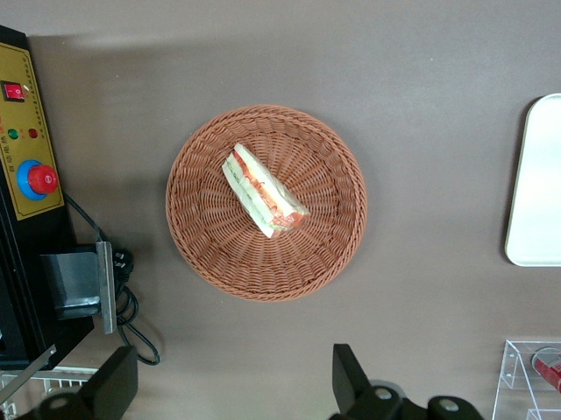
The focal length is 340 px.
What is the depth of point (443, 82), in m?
0.490
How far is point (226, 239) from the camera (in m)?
0.547
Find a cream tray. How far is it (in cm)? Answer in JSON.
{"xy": [539, 175], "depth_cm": 50.6}
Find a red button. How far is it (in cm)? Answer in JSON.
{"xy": [31, 175], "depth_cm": 47.6}
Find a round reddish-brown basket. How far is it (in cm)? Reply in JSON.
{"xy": [211, 237], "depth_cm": 54.7}
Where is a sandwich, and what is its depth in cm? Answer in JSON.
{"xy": [264, 192], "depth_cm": 43.8}
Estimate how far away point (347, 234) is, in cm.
50.4
